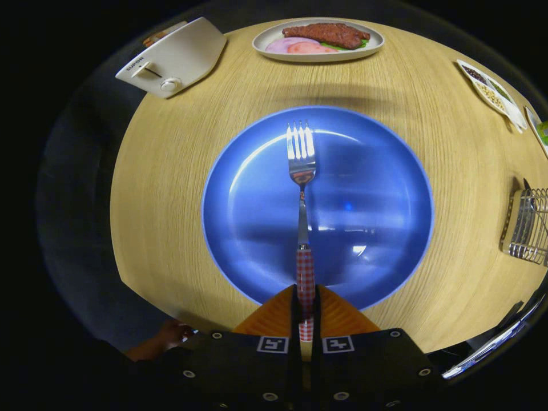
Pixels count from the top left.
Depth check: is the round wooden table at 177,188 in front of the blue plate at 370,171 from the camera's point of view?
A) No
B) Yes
A
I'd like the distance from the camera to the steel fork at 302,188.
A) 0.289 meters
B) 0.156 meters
B
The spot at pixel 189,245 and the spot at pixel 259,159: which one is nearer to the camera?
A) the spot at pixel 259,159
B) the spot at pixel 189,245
A
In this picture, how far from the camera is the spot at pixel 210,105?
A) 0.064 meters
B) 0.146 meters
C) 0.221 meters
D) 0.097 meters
C
